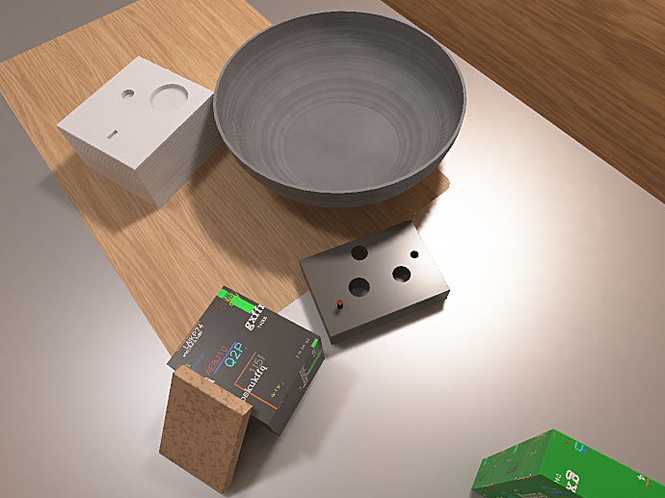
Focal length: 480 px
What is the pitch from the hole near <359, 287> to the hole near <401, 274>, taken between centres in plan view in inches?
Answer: 1.6 inches
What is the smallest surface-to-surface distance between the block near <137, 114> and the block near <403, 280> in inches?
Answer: 6.4 inches
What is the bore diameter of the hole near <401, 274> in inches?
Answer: 0.7 inches
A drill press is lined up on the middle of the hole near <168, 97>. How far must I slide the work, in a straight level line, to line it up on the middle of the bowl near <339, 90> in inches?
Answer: 6.7 inches
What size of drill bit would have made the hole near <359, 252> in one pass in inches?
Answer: 0.6 inches
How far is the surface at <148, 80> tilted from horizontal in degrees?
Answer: 0°
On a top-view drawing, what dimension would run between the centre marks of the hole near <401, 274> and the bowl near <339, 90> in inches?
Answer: 6.9 inches
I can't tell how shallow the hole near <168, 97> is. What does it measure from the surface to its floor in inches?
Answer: 0.2 inches
